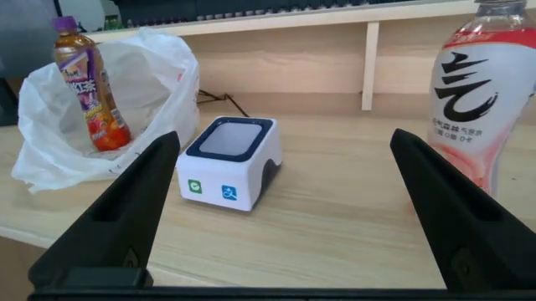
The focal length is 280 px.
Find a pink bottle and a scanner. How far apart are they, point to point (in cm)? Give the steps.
Pink bottle: pixel (481, 109), depth ≈ 19.8 cm
Scanner: pixel (230, 159), depth ≈ 30.3 cm
Gap in the image plane ≈ 19.7 cm
Depth gap = 30.3 − 19.8 = 10.5 cm
Straight-line distance = √(gap in the image plane² + depth gap²) = √(19.7² + 10.5²) = 22.3 cm
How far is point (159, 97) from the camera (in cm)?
59.1
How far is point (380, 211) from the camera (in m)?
0.29
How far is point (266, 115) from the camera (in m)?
0.56
